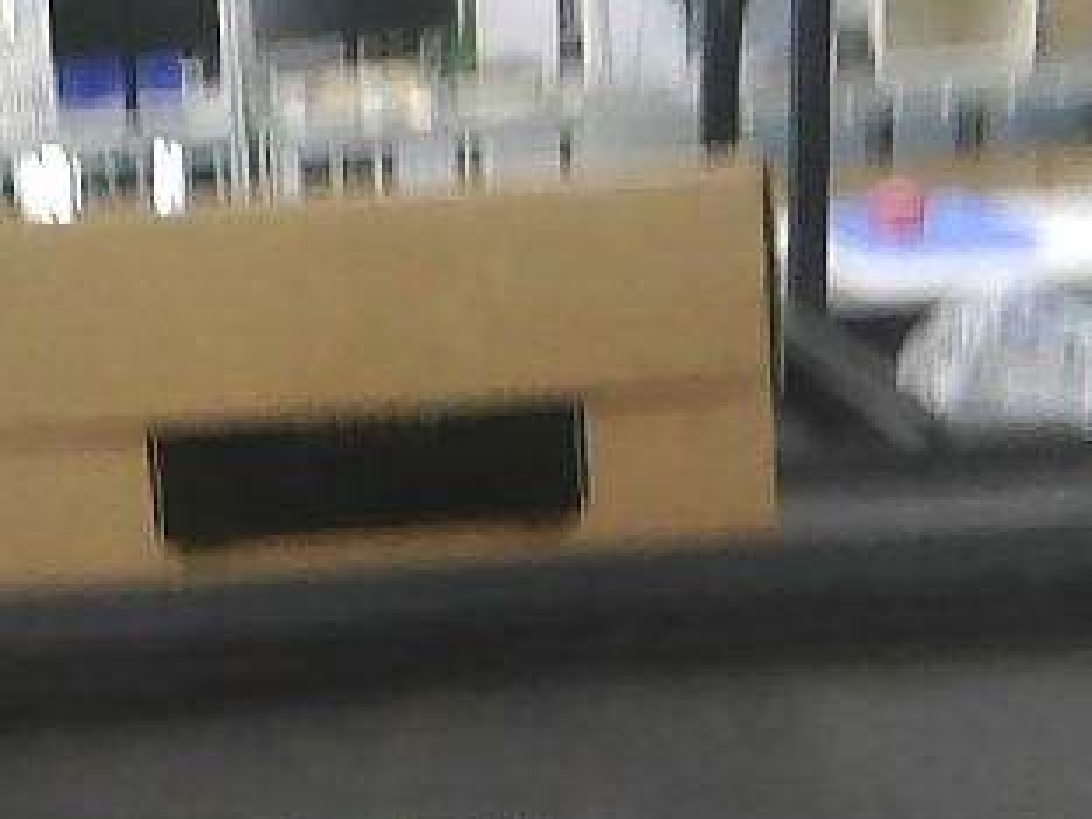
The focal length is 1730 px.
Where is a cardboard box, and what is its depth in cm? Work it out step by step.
Pixel: (572, 330)
Edges: (344, 202), (368, 558)
Size in the image = √((368 − 344)² + (558 − 202)²) = 357 px
Actual size ≈ 19.9 cm
Depth = focal length × actual size / size in the image = 1730 × 19.9 / 357 = 96.4 cm
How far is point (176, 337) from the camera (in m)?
0.920
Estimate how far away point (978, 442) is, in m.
1.188
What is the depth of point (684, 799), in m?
0.822
